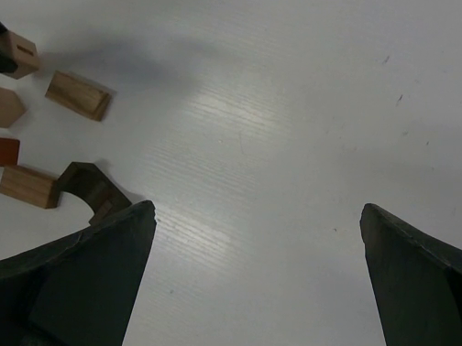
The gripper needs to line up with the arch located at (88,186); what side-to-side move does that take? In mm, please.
164 mm left, approximately.
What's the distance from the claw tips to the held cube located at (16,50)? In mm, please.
About 318 mm straight-line.
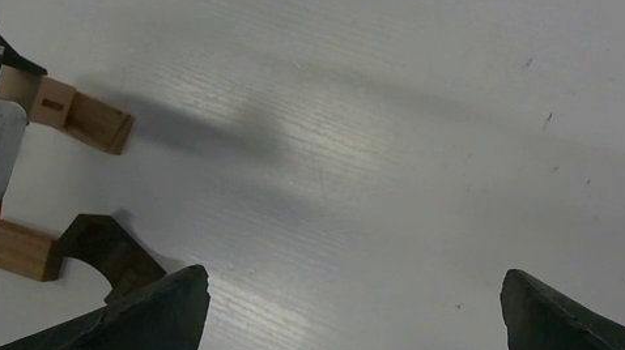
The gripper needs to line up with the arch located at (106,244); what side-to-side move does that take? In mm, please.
167 mm left, approximately.
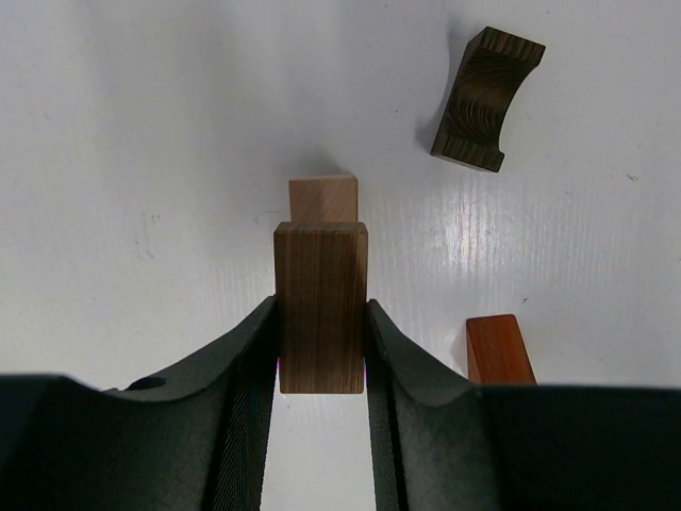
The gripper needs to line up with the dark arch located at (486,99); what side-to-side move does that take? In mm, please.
77 mm right, approximately.
